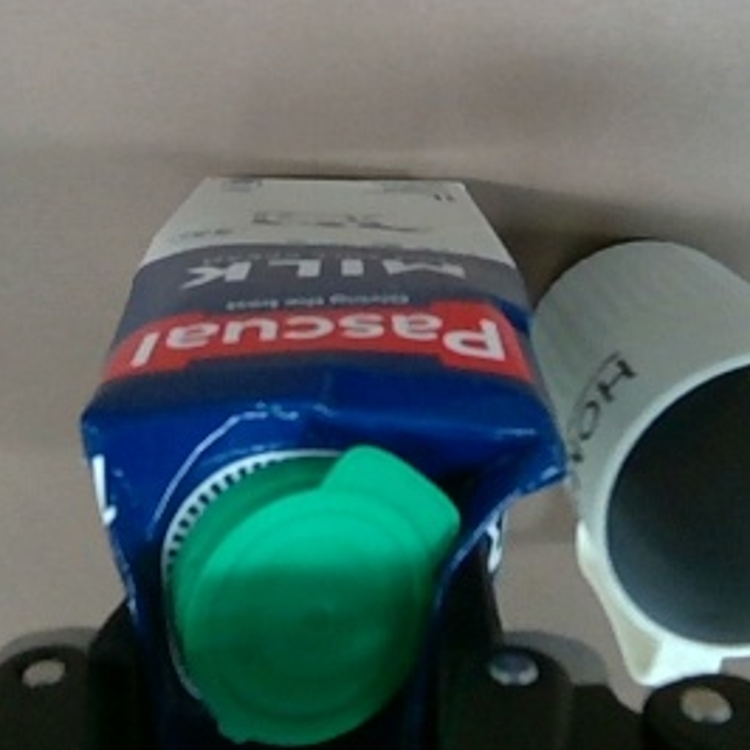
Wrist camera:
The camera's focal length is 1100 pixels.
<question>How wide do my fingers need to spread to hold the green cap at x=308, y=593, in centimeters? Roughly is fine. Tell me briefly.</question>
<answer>The real-world width of the green cap at x=308, y=593 is close to 3 cm.</answer>
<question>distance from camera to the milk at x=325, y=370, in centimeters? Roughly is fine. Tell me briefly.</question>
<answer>From where the picture was taken, the milk at x=325, y=370 is about 14 cm away.</answer>
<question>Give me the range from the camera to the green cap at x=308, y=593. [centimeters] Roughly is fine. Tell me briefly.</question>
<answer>The camera sees the green cap at x=308, y=593 at a depth of 12 cm.</answer>
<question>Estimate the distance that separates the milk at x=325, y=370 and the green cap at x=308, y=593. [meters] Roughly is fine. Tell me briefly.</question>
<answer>distance from the milk at x=325, y=370 to the green cap at x=308, y=593 is roughly 0.03 m</answer>
